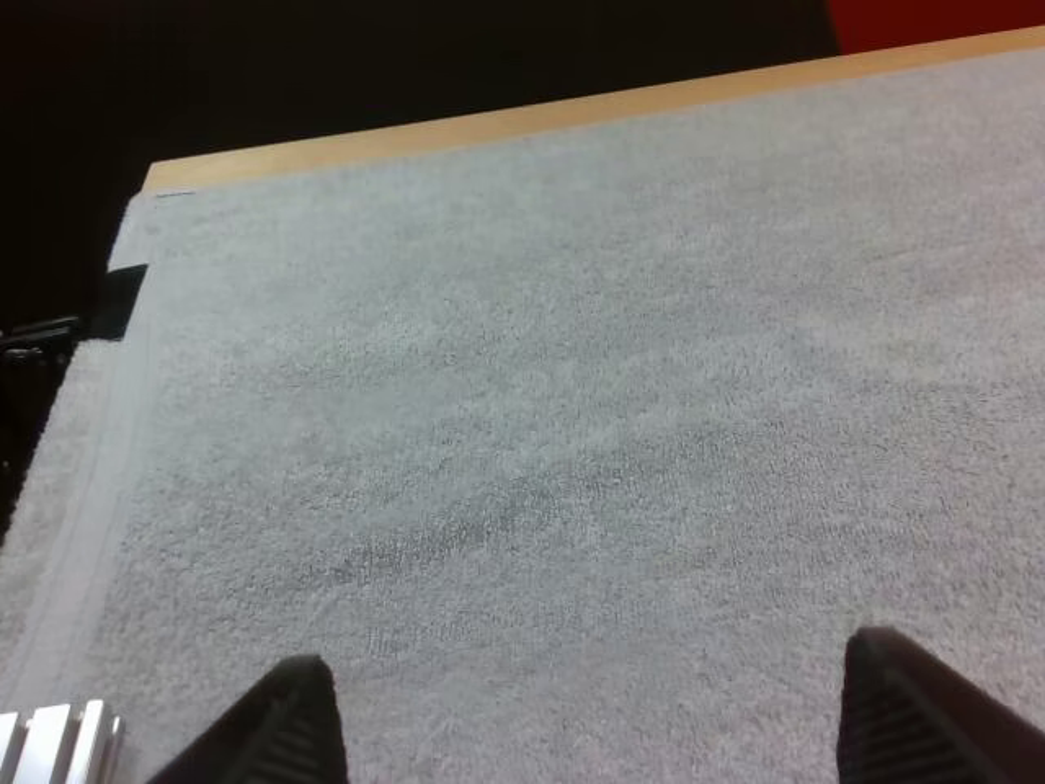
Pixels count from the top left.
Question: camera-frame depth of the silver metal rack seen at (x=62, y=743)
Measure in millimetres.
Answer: 349 mm

